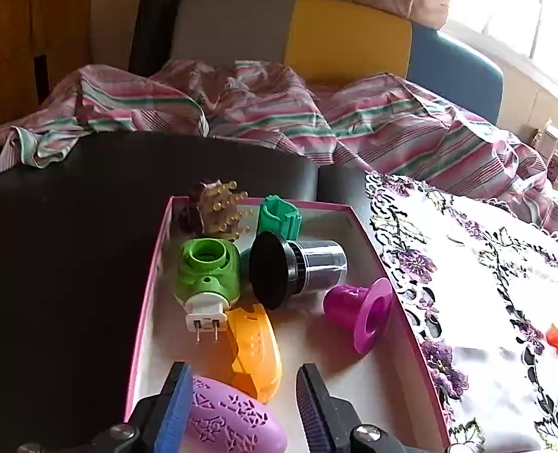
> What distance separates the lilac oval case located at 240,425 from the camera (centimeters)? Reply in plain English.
In camera coordinates, the lilac oval case located at 240,425 has a depth of 14.2 centimetres.
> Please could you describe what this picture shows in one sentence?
Two dark gripper fingers reach towards a group of small, colourful items on a black surface, with a striped cloth behind and a floral cloth to the right.
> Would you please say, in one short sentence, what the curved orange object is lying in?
The orange object is lying in a shallow, light-coloured box with pink edges.
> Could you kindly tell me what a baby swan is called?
A cygnet
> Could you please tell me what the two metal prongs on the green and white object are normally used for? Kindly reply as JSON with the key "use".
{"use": "plugging into an electrical outlet"}
